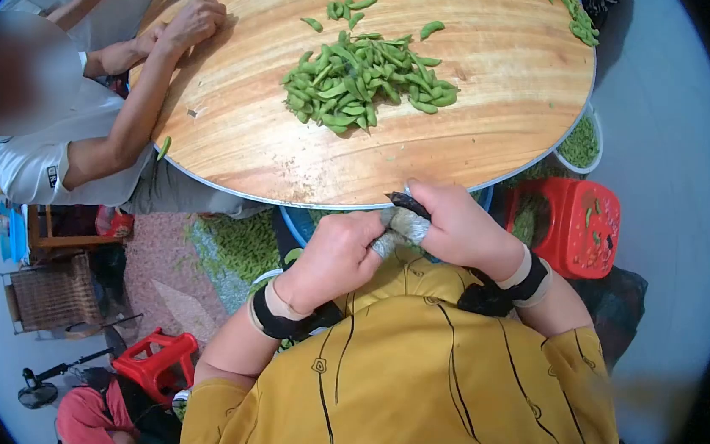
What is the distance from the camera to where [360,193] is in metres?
0.323

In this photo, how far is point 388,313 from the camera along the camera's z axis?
26.0cm

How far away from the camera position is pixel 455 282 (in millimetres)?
325

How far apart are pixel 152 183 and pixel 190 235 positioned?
0.754 m

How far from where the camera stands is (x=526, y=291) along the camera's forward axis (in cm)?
22.4

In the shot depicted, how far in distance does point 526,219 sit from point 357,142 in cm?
107.5

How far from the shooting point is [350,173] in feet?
1.059

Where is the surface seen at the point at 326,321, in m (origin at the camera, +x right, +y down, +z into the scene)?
(-0.031, 0.112, 0.280)

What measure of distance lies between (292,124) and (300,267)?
0.647ft

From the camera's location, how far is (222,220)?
45.95 inches

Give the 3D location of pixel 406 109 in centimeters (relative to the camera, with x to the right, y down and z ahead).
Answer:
(6.9, -14.6, 31.5)

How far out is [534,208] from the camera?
3.379 ft

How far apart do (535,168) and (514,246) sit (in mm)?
943

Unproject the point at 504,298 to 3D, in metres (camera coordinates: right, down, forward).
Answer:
(0.158, 0.081, 0.234)

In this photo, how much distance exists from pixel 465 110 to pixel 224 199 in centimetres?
55.7

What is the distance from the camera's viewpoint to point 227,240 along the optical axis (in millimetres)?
1153

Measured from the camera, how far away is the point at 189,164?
35.0cm

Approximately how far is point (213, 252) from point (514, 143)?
4.375ft
